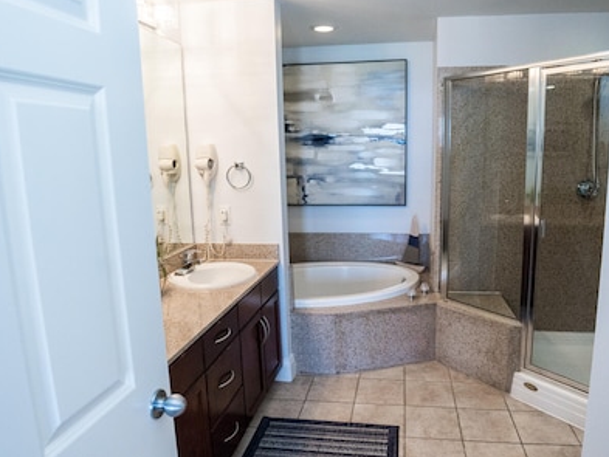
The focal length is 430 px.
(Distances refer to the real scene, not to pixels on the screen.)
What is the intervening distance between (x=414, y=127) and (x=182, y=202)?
189 centimetres

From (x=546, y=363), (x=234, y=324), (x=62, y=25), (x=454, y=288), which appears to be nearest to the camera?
(x=62, y=25)

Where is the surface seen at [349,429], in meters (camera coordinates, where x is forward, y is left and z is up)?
(2.27, -0.25, -1.06)

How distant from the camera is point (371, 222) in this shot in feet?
11.9

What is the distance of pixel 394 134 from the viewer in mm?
3409

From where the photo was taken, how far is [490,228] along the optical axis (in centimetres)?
296

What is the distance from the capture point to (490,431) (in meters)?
2.20

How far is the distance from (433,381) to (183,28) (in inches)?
104

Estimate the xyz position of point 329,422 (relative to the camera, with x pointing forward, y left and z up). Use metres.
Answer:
(2.36, -0.14, -1.05)

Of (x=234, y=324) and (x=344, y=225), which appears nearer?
(x=234, y=324)

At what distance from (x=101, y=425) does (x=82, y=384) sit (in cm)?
9

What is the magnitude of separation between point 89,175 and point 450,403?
2.37 metres

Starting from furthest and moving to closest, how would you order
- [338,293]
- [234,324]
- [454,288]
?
[338,293], [454,288], [234,324]

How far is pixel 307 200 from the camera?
3.65 metres

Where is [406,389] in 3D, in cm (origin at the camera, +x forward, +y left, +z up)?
(263, -64, -99)

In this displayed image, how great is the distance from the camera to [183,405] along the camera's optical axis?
0.95m

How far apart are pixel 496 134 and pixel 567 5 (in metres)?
0.86

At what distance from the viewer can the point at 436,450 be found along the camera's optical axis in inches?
82.0

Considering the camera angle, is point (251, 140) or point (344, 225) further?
point (344, 225)

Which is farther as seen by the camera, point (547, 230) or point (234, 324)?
point (547, 230)

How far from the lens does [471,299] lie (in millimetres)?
2921

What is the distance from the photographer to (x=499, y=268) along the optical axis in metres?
2.95

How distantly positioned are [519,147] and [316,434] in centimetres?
213
